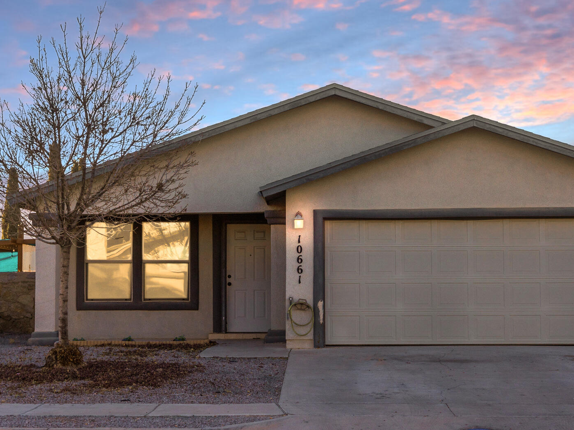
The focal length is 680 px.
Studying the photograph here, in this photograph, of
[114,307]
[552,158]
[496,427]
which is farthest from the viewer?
[114,307]

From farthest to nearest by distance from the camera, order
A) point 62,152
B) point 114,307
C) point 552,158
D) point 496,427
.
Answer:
1. point 114,307
2. point 552,158
3. point 62,152
4. point 496,427

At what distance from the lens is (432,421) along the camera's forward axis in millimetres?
7122

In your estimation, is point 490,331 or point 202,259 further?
point 202,259

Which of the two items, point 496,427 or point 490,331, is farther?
point 490,331

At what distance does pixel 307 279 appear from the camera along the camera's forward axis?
1148 centimetres

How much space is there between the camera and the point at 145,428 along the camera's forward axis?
22.0 ft

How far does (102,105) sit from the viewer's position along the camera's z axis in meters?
9.41

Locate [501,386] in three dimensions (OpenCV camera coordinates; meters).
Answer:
(2.74, 2.19, 8.62)

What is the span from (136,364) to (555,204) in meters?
7.24

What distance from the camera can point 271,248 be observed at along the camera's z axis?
13201 millimetres

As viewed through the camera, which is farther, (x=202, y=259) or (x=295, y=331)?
(x=202, y=259)

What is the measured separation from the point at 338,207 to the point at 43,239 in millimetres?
4726

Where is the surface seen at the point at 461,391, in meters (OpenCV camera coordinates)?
(2.16, 2.18, 8.36)

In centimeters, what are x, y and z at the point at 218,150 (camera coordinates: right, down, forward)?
(-131, -124, 1314)

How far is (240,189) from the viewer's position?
13.0 metres

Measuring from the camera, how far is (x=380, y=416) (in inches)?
289

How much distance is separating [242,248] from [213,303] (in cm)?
123

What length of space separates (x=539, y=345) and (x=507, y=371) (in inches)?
82.6

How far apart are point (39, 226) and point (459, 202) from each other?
6626mm

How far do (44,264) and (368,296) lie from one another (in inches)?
241

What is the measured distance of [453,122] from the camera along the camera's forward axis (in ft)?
36.8

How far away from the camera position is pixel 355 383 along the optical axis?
8.89 meters
